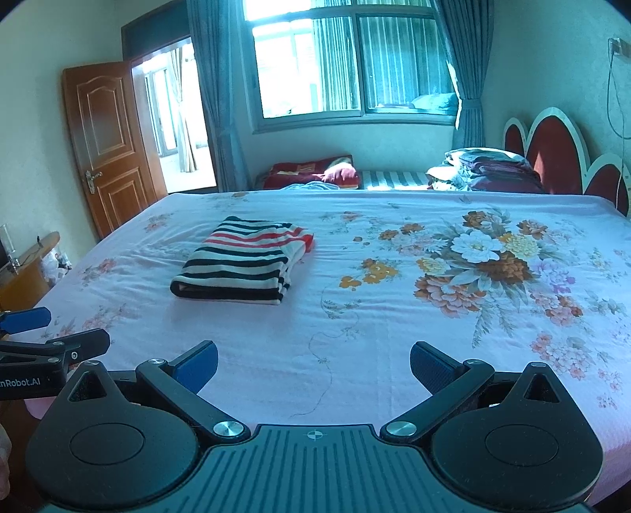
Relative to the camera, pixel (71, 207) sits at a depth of 171.1 cm.
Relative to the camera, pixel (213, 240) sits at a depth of 60.2 cm.
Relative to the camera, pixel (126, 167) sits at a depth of 212.9 cm.
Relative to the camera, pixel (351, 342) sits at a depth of 40.5 cm.
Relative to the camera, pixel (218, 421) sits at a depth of 5.9 cm.
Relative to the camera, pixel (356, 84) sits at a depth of 191.9 cm.
